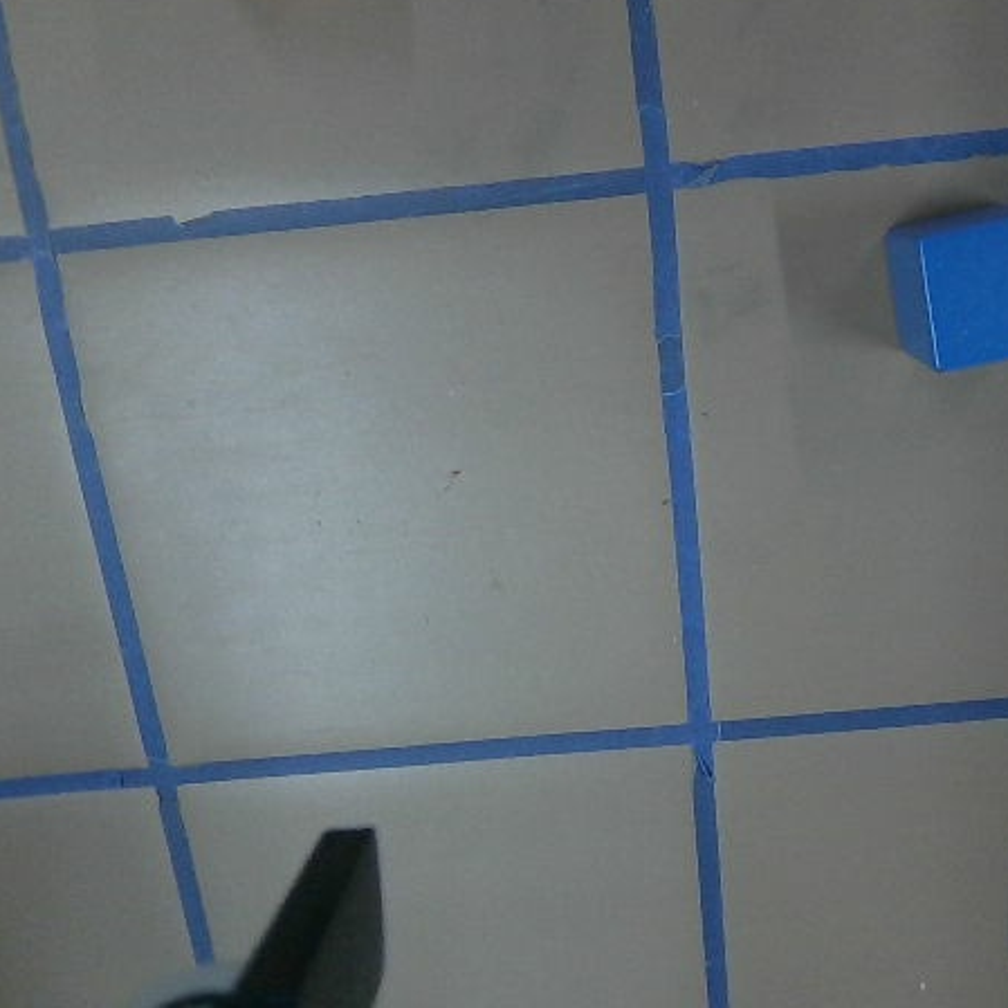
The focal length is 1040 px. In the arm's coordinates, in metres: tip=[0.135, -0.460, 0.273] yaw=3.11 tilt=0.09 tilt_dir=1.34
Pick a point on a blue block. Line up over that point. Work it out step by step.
Blue block: pixel (979, 277)
Where the gripper would land: (654, 473)
Offset right in the image: about 0.112 m
Offset up in the image: about 0.080 m
Image right, in the arm's axes = (cos(yaw), sin(yaw)) = (cos(3.11), sin(3.11)) = (-1.000, 0.032)
Image up, in the arm's axes = (-sin(yaw), cos(yaw)) = (-0.032, -1.000)
Move = offset right * image right + offset up * image up = 0.112 * (-1.000, 0.032) + 0.080 * (-0.032, -1.000) = (-0.115, -0.076) m
Goal = tip + move = (0.135, -0.460) + (-0.115, -0.076) = (0.020, -0.536) m
Length of the move = sqrt((-0.115)^2 + (-0.076)^2) = 0.138 m
Lined up before the move (within 0.02 m)? 0.138 >= 0.02, so no
